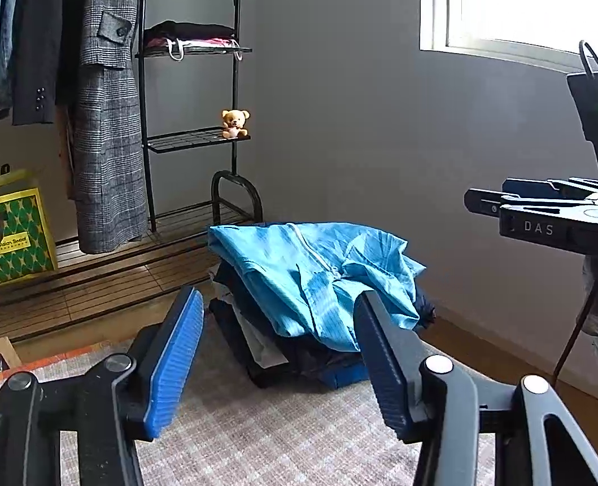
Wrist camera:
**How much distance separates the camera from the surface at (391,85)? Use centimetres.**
112.9 centimetres

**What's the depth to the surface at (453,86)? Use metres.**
0.957 metres

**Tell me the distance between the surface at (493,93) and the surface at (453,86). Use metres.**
0.146 metres

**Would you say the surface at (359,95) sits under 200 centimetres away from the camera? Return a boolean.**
True

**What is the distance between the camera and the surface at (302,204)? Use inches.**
65.5 inches

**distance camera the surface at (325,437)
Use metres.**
0.459 metres

